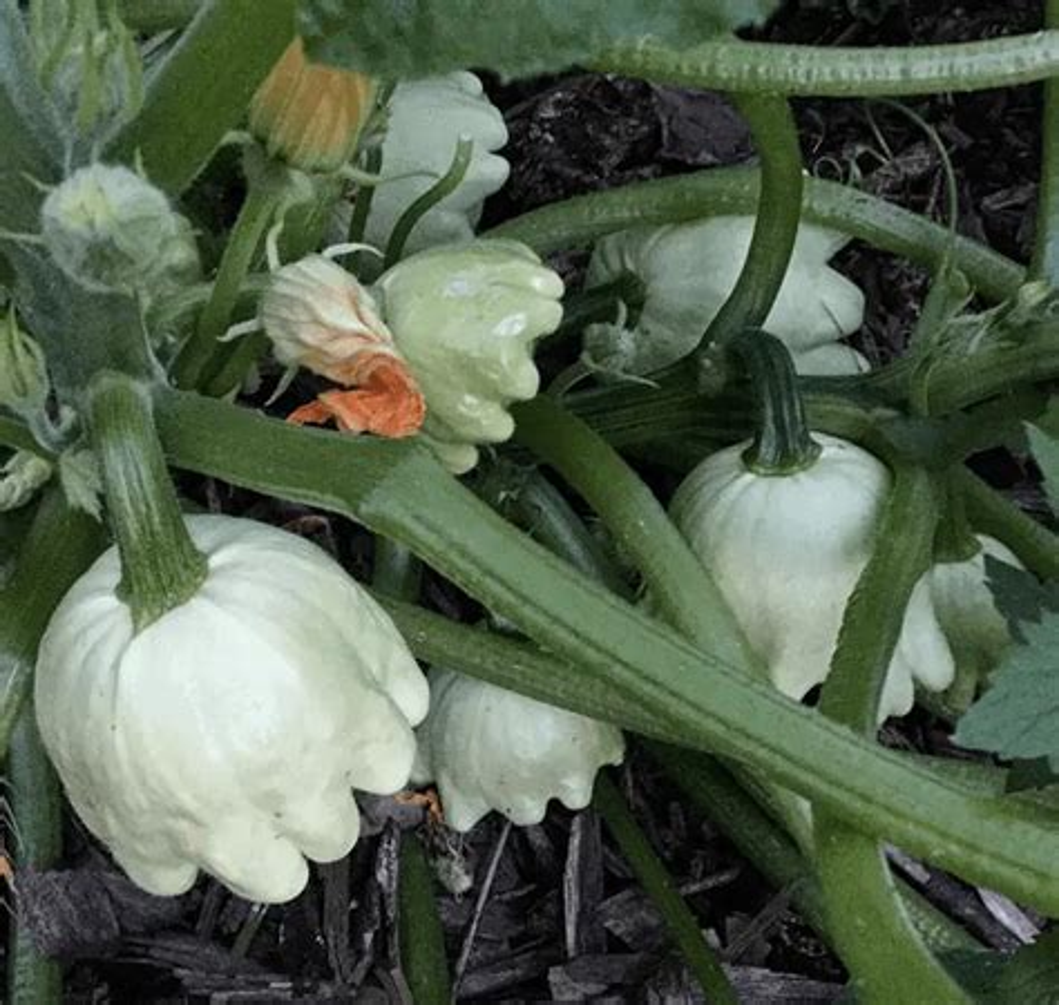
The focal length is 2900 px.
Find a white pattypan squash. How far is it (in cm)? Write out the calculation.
Location: (229, 713)
Endpoints: (54, 758), (416, 668)
Size in pixels = sqrt((416 - 54)^2 + (758 - 668)^2) = 373 px
True size ≈ 10.5 cm
Depth = focal length * true size / size in pixels = 2900 * 10.5 / 373 = 81.6 cm
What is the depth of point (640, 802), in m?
1.145
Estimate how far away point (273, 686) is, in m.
0.809
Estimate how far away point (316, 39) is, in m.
0.713
